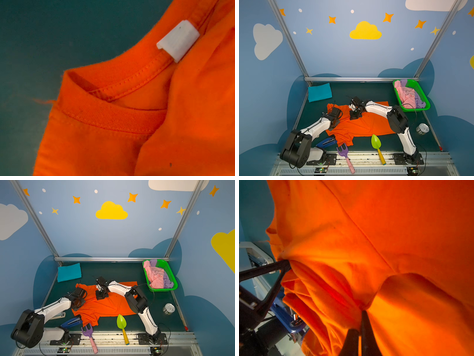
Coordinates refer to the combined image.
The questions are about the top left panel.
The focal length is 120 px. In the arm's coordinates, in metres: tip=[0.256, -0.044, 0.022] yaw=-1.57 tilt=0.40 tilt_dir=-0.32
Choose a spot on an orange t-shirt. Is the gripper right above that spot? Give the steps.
Orange t-shirt: pixel (228, 122)
Spot straight below the gripper: (133, 164)
Error right in the image: about 0.080 m
Error up in the image: about 0.033 m
Image right, in the arm's axes = (cos(yaw), sin(yaw)) = (cos(-1.57), sin(-1.57)) = (0.001, -1.000)
Image up, in the arm's axes = (-sin(yaw), cos(yaw)) = (1.000, 0.001)
Move = error right * image right + error up * image up = 0.080 * (0.001, -1.000) + 0.033 * (1.000, 0.001) = (0.033, -0.080) m
Target = tip + move = (0.256, -0.044) + (0.033, -0.080) = (0.289, -0.124) m
Length of the move = sqrt(0.033^2 + (-0.080)^2) = 0.087 m
Lined up (within 0.02 m)? 0.087 >= 0.02, so no
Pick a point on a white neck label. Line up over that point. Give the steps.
White neck label: pixel (178, 40)
Spot straight below the gripper: (133, 164)
Error right in the image: about 0.035 m
Error up in the image: about 0.095 m
Image right, in the arm's axes = (cos(yaw), sin(yaw)) = (cos(-1.57), sin(-1.57)) = (0.001, -1.000)
Image up, in the arm's axes = (-sin(yaw), cos(yaw)) = (1.000, 0.001)
Move = error right * image right + error up * image up = 0.035 * (0.001, -1.000) + 0.095 * (1.000, 0.001) = (0.095, -0.035) m
Target = tip + move = (0.256, -0.044) + (0.095, -0.035) = (0.351, -0.079) m
Length of the move = sqrt(0.095^2 + (-0.035)^2) = 0.101 m
Lined up already (within 0.02 m)? 0.101 >= 0.02, so no
